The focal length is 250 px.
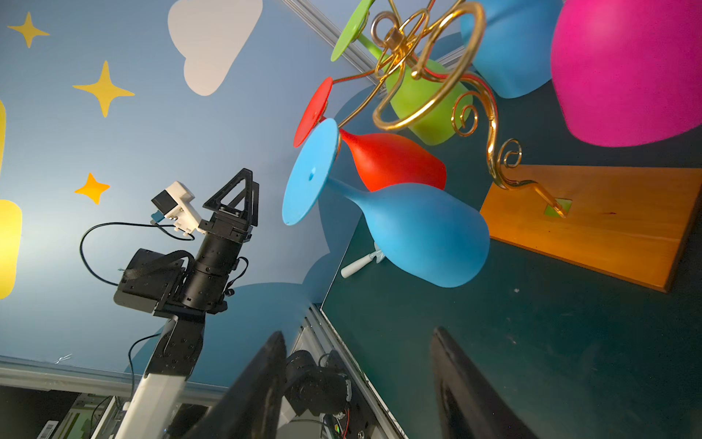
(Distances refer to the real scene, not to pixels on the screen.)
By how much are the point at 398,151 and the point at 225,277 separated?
320mm

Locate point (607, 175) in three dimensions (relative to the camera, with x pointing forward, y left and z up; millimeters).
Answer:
(304, -314, 31)

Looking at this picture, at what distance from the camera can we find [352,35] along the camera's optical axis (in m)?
0.251

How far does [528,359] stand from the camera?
0.305 metres

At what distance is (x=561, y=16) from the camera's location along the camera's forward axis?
6.29 inches

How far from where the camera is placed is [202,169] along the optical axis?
653 millimetres

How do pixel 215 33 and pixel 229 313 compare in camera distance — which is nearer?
pixel 215 33

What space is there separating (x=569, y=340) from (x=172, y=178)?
81.4 cm

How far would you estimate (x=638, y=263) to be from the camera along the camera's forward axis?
252 millimetres

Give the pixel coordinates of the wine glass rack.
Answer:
(393,37)

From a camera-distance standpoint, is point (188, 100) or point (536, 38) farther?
point (188, 100)

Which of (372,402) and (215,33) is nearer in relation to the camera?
(372,402)

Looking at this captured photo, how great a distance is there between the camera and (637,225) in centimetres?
26.3

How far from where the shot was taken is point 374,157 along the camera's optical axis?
27.7 centimetres

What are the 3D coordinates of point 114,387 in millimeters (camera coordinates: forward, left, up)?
(591, 574, -418)

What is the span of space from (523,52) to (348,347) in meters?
0.601

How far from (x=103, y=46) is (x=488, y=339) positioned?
0.927 metres

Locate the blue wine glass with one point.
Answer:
[425,231]

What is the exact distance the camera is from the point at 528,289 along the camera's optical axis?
0.335m
